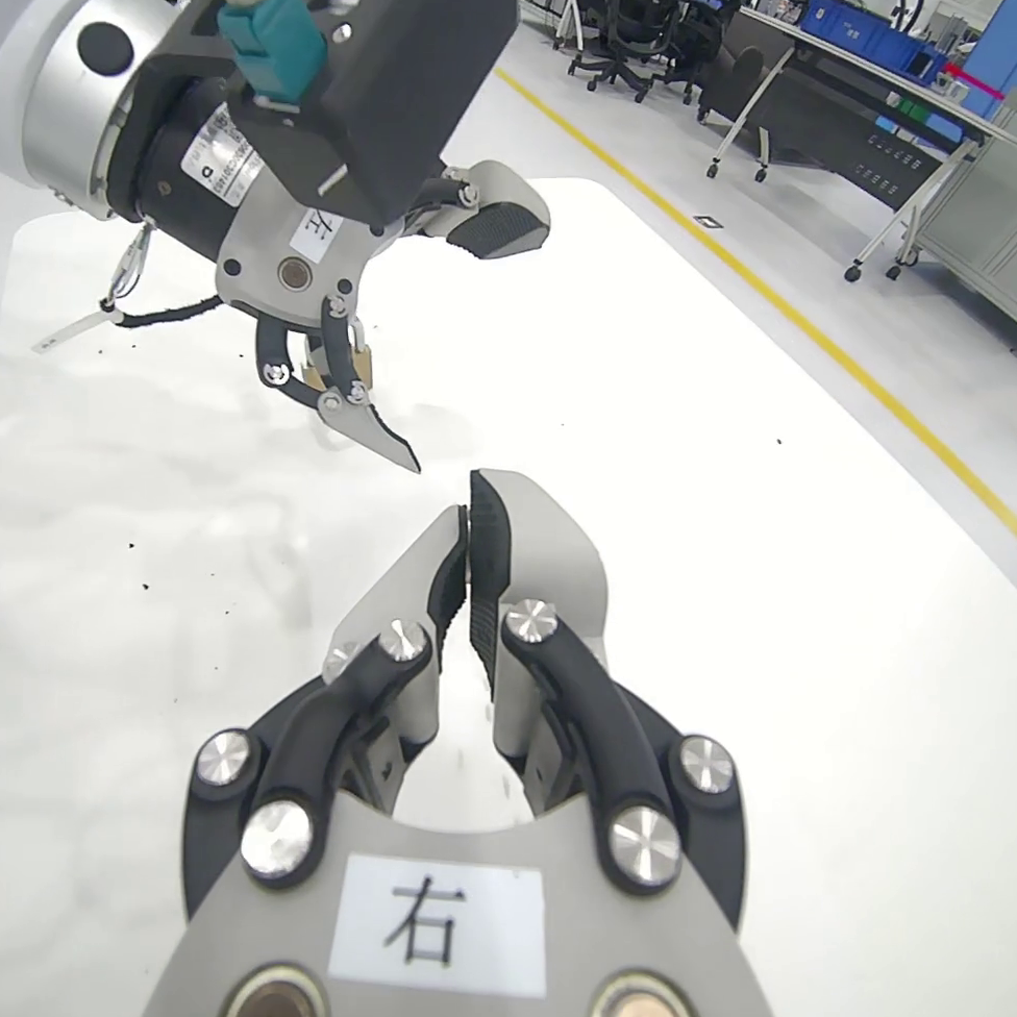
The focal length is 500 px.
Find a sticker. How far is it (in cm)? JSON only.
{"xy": [217, 150], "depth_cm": 16.2}
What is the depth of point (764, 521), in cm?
31.1
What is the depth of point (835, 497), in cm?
33.2
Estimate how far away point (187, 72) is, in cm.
13.7
